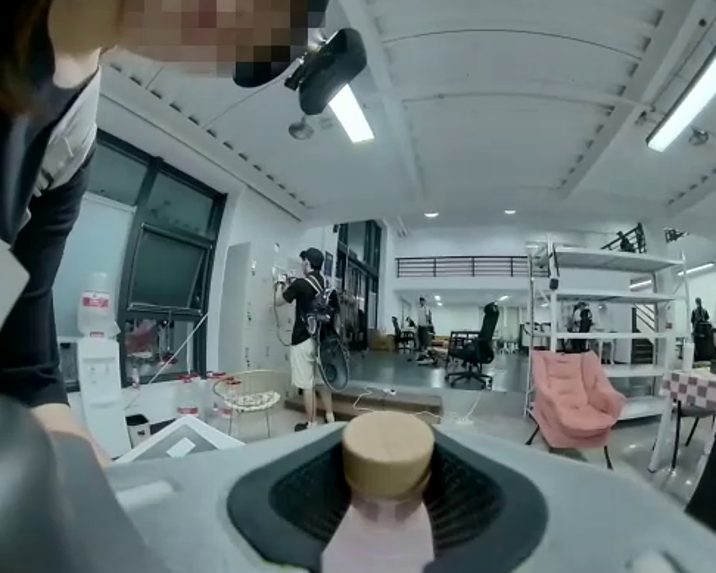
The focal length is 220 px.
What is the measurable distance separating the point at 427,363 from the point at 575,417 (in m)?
3.188

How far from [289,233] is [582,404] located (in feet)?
13.313

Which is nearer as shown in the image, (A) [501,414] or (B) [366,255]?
(A) [501,414]

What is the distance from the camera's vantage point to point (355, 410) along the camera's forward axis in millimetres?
2211

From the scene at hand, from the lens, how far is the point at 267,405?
141.6 cm

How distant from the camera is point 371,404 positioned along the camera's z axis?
2.304 metres

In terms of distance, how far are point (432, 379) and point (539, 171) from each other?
10.054 feet

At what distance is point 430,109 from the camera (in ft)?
5.426

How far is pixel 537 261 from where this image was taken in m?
2.024

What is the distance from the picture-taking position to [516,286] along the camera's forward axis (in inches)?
181.00

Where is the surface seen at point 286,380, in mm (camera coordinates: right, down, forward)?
(-905, 1134, 2569)

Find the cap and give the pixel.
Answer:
[388, 454]

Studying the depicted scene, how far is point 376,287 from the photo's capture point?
574.0 centimetres

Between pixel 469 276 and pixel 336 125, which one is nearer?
pixel 336 125

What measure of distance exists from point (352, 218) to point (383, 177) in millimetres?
825

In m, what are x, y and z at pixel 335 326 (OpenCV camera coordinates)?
(-0.202, 0.340, 1.910)

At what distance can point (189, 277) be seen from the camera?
236.8 centimetres
